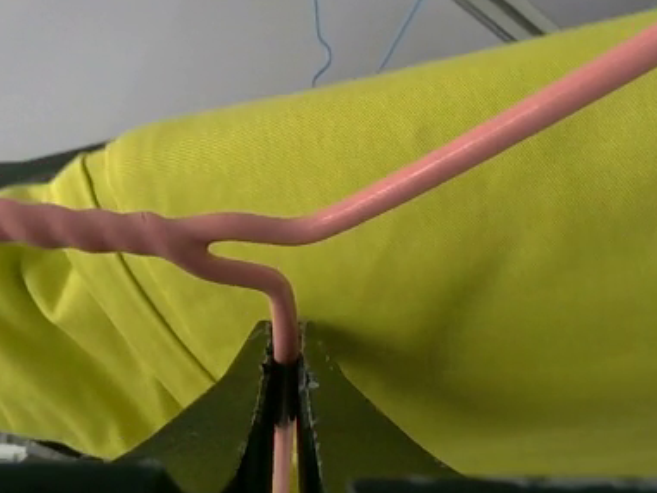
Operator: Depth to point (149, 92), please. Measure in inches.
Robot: Approximately 28.5 in.
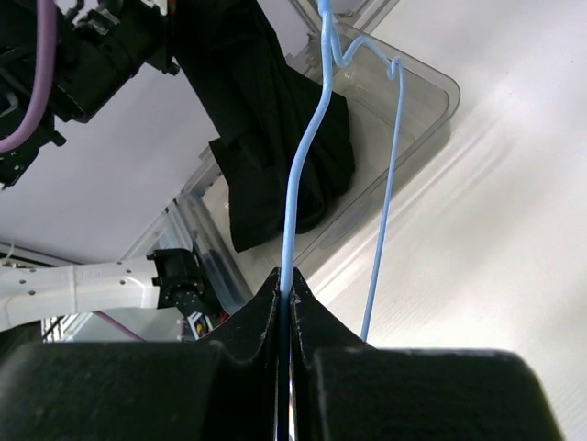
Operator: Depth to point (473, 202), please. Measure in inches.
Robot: Approximately 17.8 in.
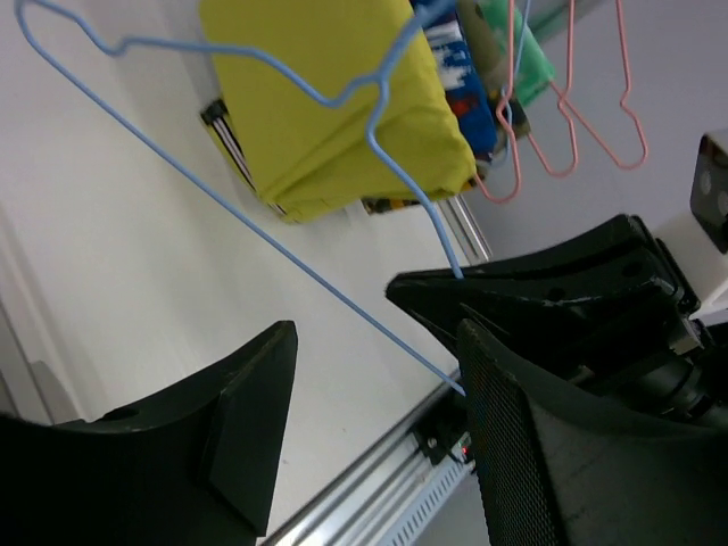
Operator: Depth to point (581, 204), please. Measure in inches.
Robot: Approximately 30.7 in.
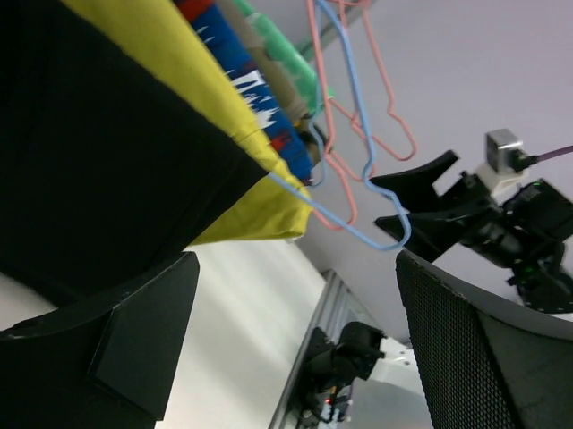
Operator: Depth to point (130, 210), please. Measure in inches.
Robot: Approximately 11.1 in.
